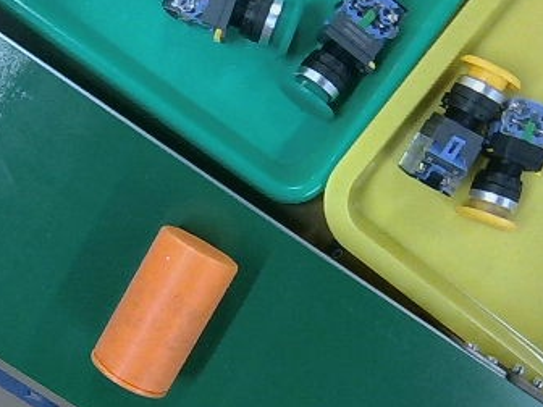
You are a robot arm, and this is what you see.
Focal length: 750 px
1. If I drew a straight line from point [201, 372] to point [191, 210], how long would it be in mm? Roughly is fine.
92 millimeters.
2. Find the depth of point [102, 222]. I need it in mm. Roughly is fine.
405 millimeters.
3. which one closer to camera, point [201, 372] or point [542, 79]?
Point [201, 372].
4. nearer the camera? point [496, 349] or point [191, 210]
Point [191, 210].
